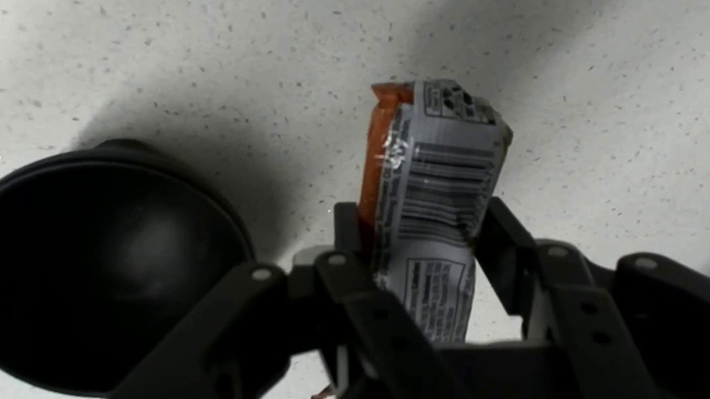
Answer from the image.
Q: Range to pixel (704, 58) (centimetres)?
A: 31.1 centimetres.
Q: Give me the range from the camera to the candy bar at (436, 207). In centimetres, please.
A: 14.9 centimetres.
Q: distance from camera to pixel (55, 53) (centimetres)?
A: 21.5 centimetres.
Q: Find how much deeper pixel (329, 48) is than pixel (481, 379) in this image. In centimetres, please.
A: 15.8 centimetres.
